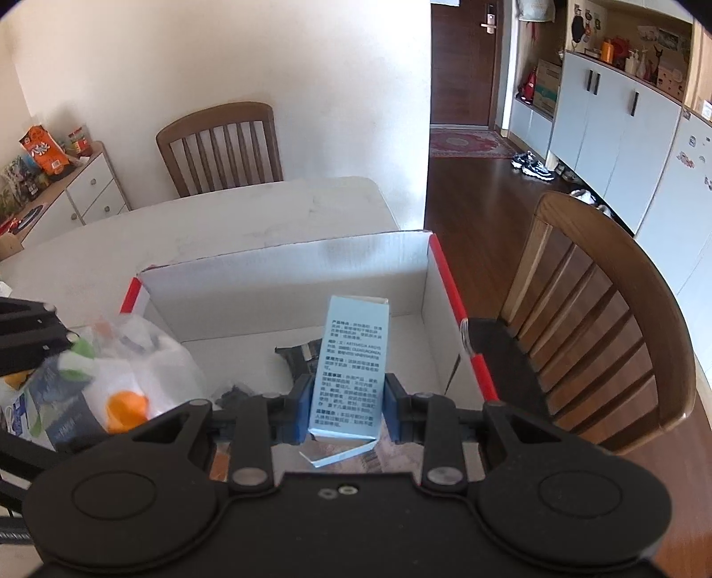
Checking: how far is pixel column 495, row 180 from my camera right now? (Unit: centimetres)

About 198 centimetres.

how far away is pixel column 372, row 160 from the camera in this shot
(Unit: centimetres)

About 121 centimetres.

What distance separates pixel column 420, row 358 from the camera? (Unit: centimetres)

About 32 centimetres.

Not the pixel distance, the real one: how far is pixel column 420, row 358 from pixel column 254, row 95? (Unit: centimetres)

About 110 centimetres.

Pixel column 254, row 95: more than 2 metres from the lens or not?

No.

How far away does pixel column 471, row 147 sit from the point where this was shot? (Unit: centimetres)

About 230 centimetres.

